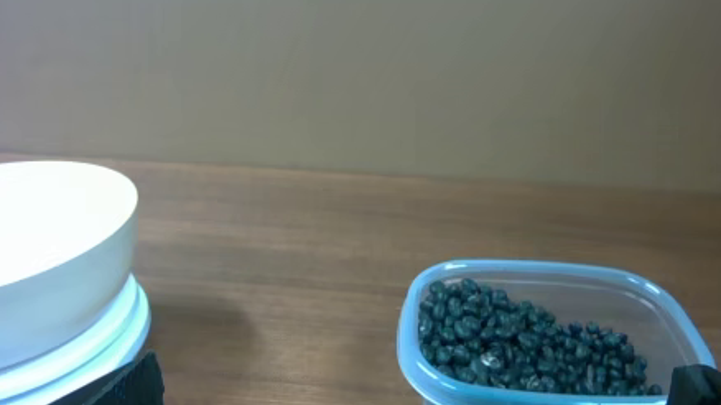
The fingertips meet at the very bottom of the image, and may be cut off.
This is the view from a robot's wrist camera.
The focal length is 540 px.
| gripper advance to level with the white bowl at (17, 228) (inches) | 10 |
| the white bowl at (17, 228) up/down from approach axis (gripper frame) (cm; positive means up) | -10 |
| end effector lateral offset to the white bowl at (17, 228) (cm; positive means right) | -28 |
